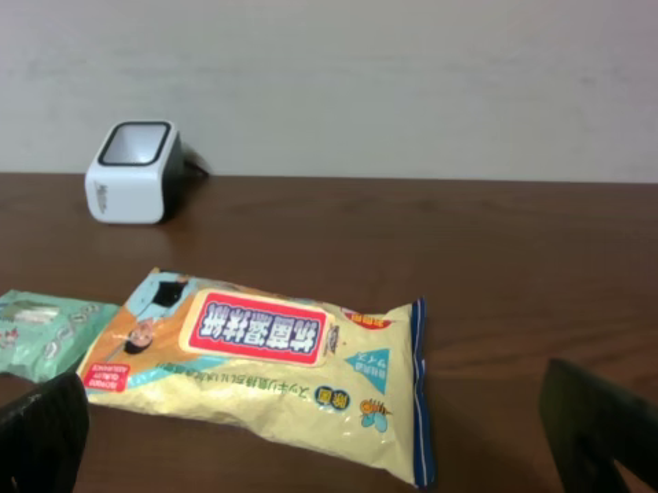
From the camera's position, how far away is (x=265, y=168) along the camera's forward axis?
1.959 feet

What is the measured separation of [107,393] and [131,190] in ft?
0.891

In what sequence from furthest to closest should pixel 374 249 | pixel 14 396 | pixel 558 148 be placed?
pixel 558 148 > pixel 374 249 > pixel 14 396

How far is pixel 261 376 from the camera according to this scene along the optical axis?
0.251m

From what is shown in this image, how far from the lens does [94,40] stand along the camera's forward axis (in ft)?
1.698

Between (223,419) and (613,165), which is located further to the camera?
(613,165)

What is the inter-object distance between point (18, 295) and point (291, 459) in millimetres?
252

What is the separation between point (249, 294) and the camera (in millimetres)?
301

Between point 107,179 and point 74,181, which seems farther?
point 74,181

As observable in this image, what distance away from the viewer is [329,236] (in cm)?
46.7

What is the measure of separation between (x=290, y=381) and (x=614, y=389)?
0.616 ft

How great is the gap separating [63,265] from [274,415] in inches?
11.81

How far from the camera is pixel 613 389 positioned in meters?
0.082

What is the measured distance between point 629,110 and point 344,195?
350mm

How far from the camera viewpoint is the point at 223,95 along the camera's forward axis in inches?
21.55

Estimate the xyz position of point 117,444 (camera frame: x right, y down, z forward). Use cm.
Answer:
(-12.8, 12.0, 26.1)

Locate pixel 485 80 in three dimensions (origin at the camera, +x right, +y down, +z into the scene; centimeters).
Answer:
(18.2, -19.4, 52.8)

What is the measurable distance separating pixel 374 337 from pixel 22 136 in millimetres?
584

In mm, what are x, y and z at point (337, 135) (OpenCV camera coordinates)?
(10, -142, 569)

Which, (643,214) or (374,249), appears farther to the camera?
(643,214)

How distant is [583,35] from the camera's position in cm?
50.1

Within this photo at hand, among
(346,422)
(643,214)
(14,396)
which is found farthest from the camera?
(643,214)

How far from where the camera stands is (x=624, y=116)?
21.45 inches
